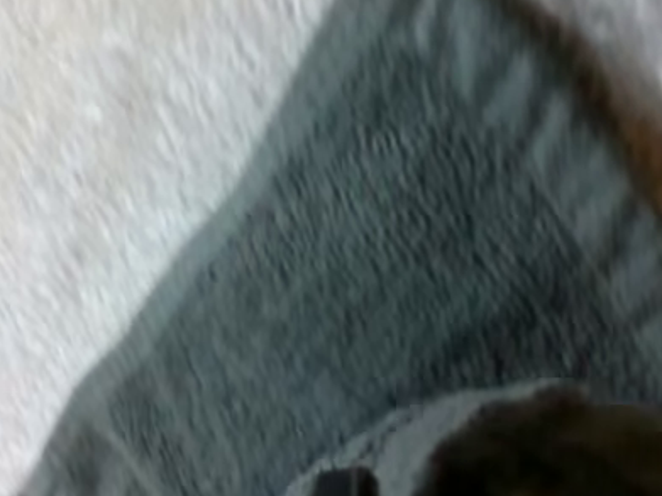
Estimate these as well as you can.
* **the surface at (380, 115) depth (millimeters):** 133
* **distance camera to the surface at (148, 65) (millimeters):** 203
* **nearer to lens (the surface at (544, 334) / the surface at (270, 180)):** surface at (544, 334)
